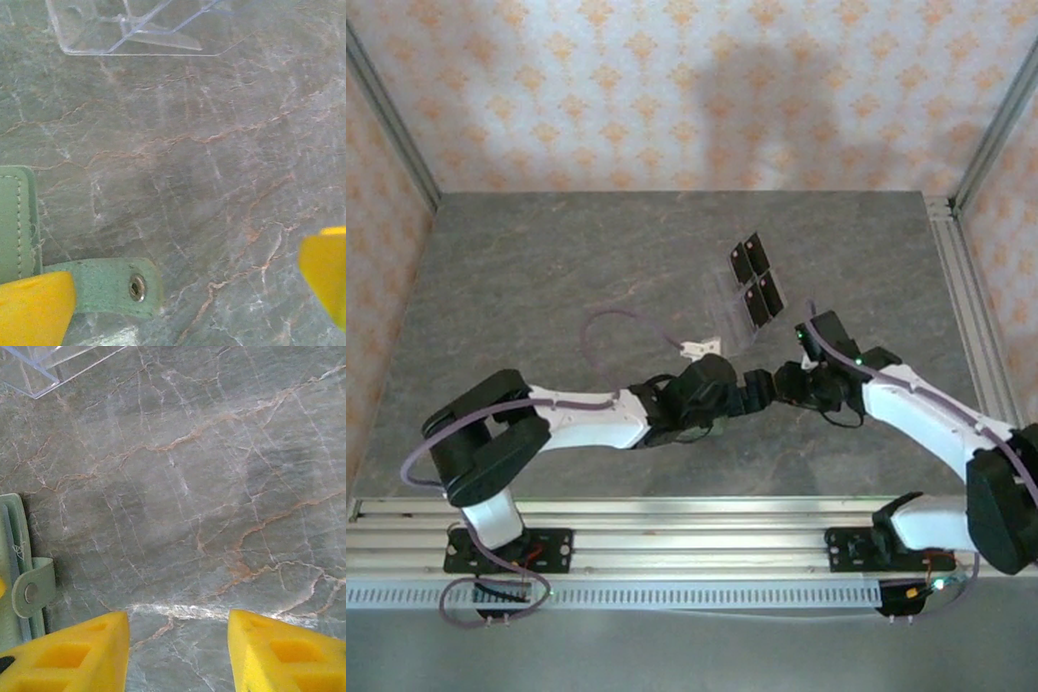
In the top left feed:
[request] Are my finger tips less than 0.034 m off from the green card holder @ (4, 223)? Return a boolean.
[reply] false
